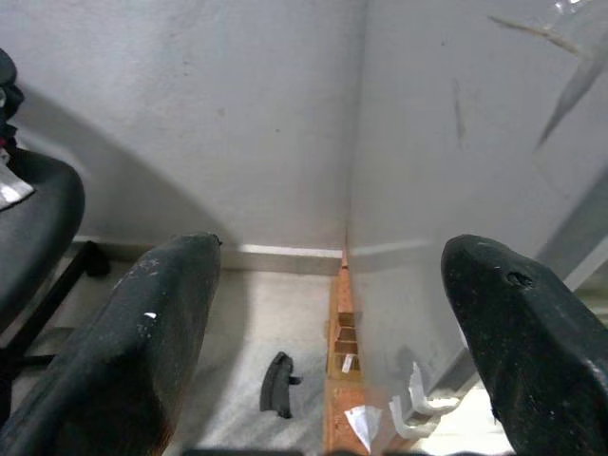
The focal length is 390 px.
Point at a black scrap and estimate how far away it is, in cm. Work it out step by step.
Position in the image: (276, 385)
Endpoints: (274, 410), (289, 355)
Apparent size = √((289 − 274)² + (410 − 355)²) = 57 px
Actual size ≈ 10.9 cm
Depth = focal length × actual size ÷ apparent size = 390 × 10.9 ÷ 57 = 74.6 cm
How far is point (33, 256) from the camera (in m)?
0.462
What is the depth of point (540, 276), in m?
0.072
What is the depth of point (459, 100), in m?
0.194
